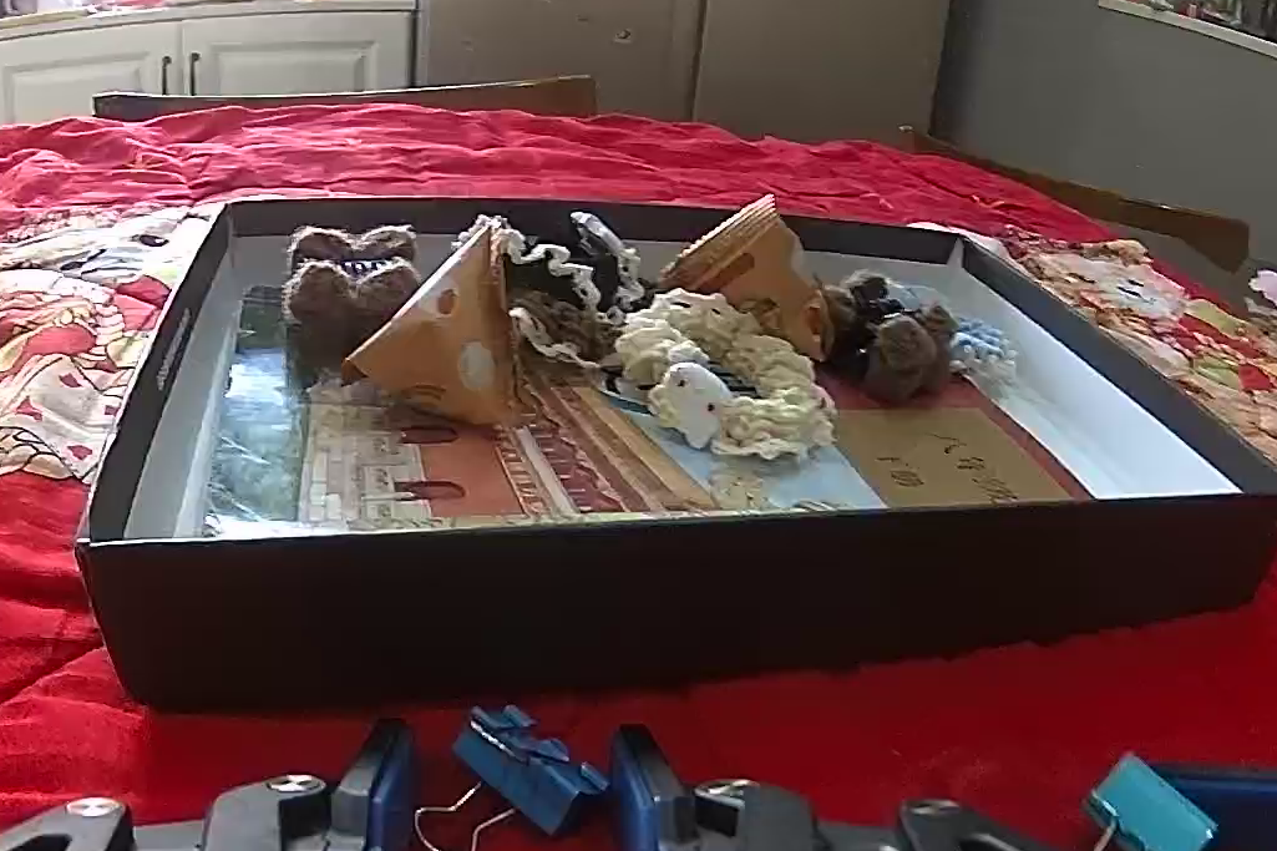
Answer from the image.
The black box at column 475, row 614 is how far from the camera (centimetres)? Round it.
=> ~17 centimetres
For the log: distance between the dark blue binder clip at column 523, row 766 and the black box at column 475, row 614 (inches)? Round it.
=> ~1 inch
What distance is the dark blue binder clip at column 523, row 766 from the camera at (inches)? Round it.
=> ~6 inches
